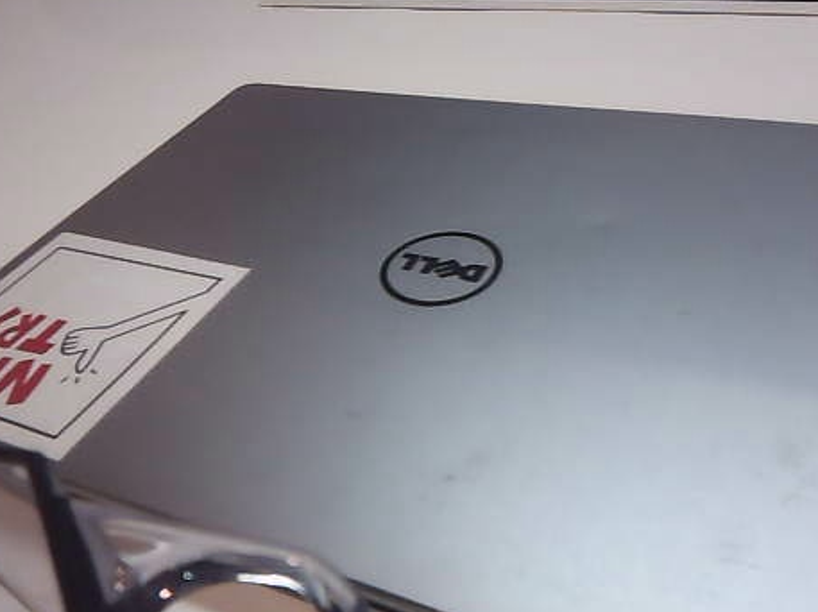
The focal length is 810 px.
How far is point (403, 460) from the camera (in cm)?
20.7
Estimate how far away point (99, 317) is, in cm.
27.1
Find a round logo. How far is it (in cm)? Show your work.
Location: (443, 269)
Edges: (381, 283), (499, 254)
Apparent size = sqrt((499 - 381)^2 + (283 - 254)^2) = 122 px
Actual size: about 4.0 cm
Distance = focal length * actual size / apparent size = 810 * 4.0 / 122 = 26.6 cm
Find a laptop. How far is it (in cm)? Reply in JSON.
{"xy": [625, 394], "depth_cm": 21.2}
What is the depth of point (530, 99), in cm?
38.8
